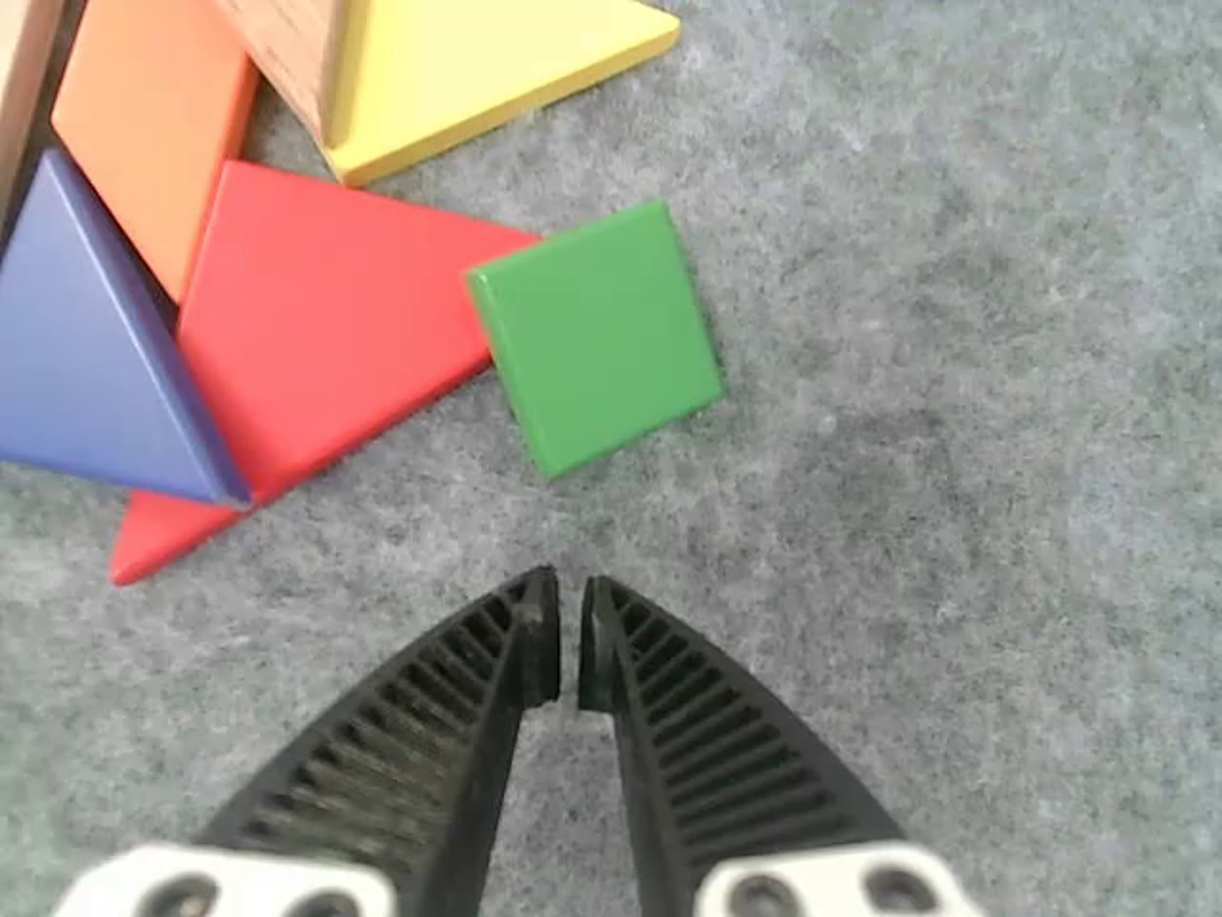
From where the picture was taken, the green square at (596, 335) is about 13.5cm away.
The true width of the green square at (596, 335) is 3.5cm.
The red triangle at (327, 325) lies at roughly 13.6cm from the camera.
